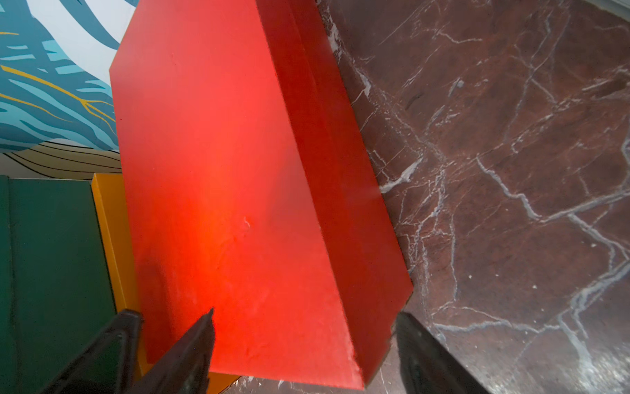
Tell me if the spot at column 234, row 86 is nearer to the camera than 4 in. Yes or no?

No.

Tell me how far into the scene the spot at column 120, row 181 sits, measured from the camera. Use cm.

35.1 cm.

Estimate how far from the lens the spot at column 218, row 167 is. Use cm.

16.4 cm.

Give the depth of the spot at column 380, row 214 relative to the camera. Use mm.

199 mm.

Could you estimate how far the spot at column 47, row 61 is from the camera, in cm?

28.4 cm.

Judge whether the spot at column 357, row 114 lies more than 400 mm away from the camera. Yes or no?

No.

